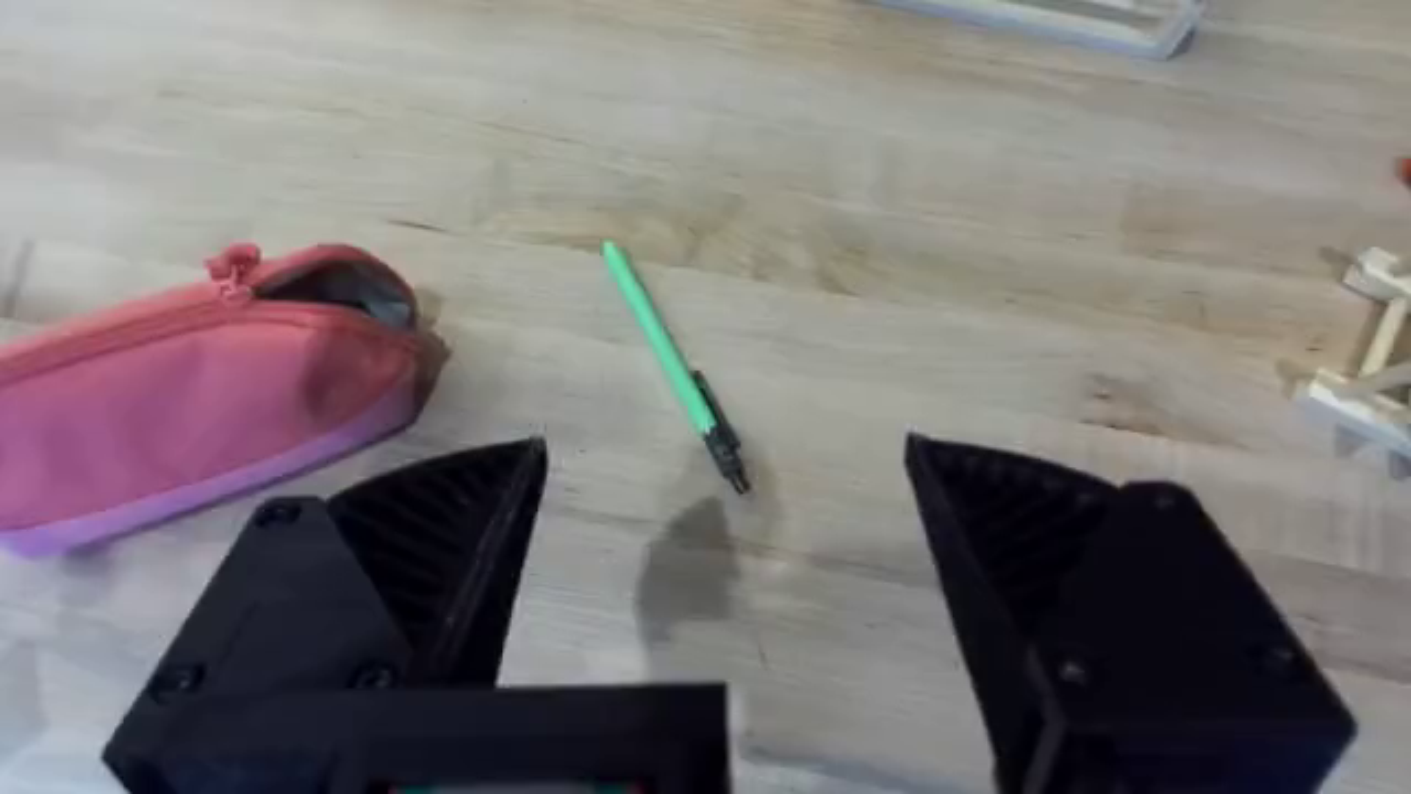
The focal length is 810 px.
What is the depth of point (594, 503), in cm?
39.1
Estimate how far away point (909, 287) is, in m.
0.408
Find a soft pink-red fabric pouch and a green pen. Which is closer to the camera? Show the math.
Soft pink-red fabric pouch: at (203, 389), depth ≈ 34.0 cm
Green pen: at (688, 382), depth ≈ 39.4 cm
Comparison: 34.0 < 39.4
Closer to the camera: soft pink-red fabric pouch
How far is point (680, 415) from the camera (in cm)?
39.9
